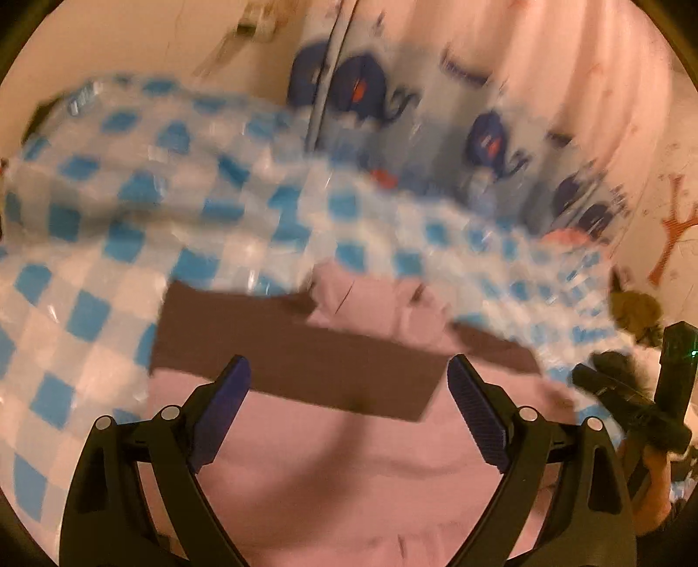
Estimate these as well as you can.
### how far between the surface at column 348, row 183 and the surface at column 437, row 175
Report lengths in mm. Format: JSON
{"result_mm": 417}

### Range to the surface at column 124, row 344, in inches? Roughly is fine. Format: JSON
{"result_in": 8}

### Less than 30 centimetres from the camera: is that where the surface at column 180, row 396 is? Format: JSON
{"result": true}

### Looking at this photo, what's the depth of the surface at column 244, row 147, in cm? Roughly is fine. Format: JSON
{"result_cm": 36}

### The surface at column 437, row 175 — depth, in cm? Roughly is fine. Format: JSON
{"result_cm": 75}

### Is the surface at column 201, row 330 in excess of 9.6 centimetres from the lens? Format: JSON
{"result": true}

